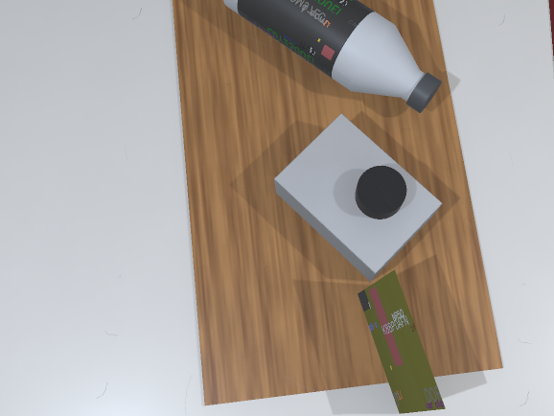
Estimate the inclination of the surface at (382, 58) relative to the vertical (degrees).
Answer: around 59 degrees
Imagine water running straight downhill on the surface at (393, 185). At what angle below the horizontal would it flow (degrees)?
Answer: around 0 degrees
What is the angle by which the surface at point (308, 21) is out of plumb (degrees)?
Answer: around 57 degrees
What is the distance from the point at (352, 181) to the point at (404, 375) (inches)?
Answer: around 6 in
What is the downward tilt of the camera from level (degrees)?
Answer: around 75 degrees
